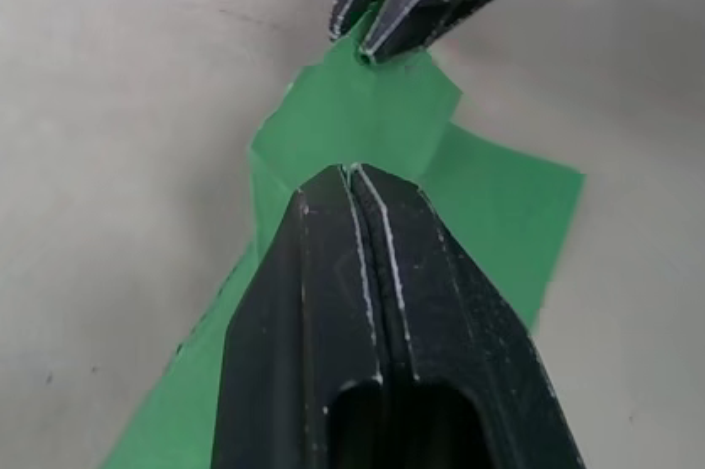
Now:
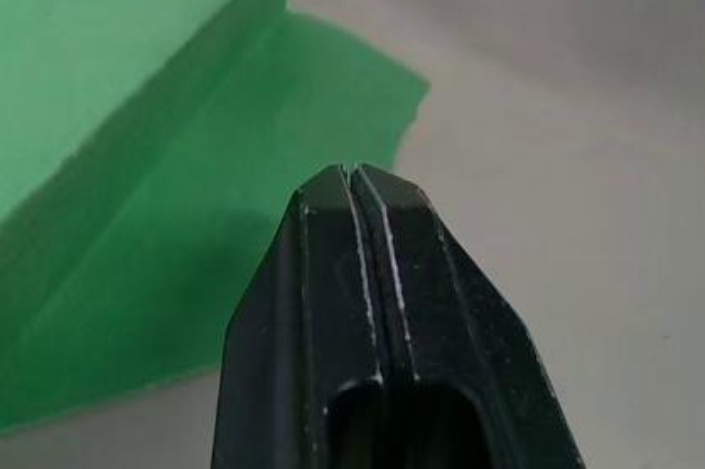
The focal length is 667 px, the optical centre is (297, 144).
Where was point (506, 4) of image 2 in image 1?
[562, 76]
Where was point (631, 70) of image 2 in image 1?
[662, 137]
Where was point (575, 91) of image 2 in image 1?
[612, 151]
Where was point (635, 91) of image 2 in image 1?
[662, 155]
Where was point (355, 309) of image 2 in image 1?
on the gripper
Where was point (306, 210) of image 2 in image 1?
on the gripper
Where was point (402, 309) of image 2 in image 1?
on the gripper
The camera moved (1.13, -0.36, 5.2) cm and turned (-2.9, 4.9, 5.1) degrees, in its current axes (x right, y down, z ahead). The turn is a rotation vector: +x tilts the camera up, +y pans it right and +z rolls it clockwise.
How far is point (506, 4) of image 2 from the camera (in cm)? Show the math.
Match in image 1: (562, 76)
Lens distortion: small
Without the rotation = (562, 76) rotated by (2.9, -4.9, -5.1) degrees = (491, 24)
Disparity in y = 24 - 4 = 20 px
Pixels from centre = 24 - 144 = -120 px
Depth = (focal length × move down - pixels from centre × move ahead) / disparity = (667 × (-0.36) - (-120) × 5.2) / 20 = (-240.12 - (-624)) / 20 = 383.88 / 20 = 19.2 cm
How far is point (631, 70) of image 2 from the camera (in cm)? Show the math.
Match in image 1: (662, 137)
Lens distortion: small
Without the rotation = (662, 137) rotated by (2.9, -4.9, -5.1) degrees = (589, 75)
Disparity in x = 589 - 631 = -42 px
Pixels from centre = 589 - 297 = 292 px
Depth = (focal length × move right - pixels from centre × move ahead) / disparity = (667 × 1.13 - 292 × 5.2) / (-42) = (753.71 - 1518.4) / (-42) = -764.69 / (-42) = 18.2 cm
